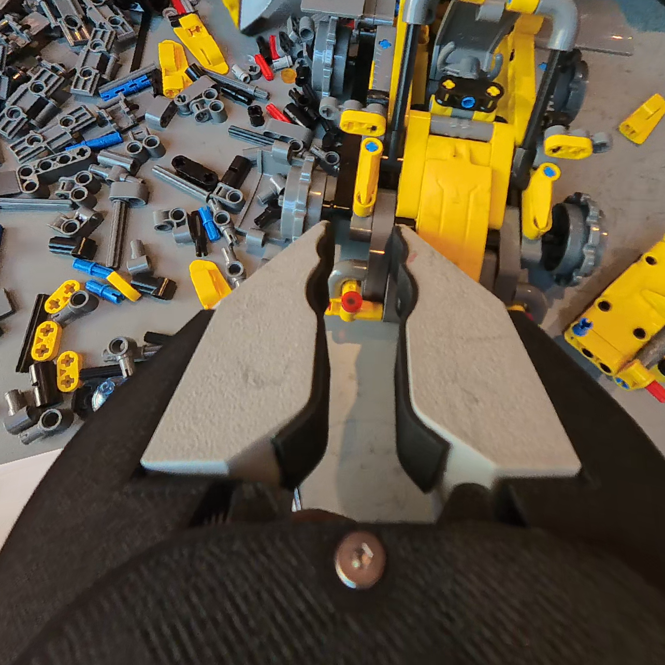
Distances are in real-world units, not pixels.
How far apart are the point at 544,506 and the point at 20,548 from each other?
7.0 cm

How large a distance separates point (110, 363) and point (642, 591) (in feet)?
0.581

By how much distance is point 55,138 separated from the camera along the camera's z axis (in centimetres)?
18.9

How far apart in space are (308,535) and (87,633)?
24mm

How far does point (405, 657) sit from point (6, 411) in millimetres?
182

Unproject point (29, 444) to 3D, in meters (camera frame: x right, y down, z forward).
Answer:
(-0.111, 0.038, 0.173)

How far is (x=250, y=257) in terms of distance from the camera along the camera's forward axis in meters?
0.186

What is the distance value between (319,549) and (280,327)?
4.6 centimetres

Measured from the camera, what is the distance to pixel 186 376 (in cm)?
8.3

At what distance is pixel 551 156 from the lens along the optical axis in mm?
135

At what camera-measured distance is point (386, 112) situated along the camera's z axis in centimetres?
13.2

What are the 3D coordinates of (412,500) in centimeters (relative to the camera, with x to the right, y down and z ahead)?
(3.1, 6.1, 16.9)

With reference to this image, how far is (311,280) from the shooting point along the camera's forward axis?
0.104 metres

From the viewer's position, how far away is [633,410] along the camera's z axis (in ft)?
0.571

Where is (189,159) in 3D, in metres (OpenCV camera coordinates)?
(-0.066, -0.082, 0.188)

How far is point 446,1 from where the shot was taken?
136mm

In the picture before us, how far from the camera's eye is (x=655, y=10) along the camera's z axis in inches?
8.56
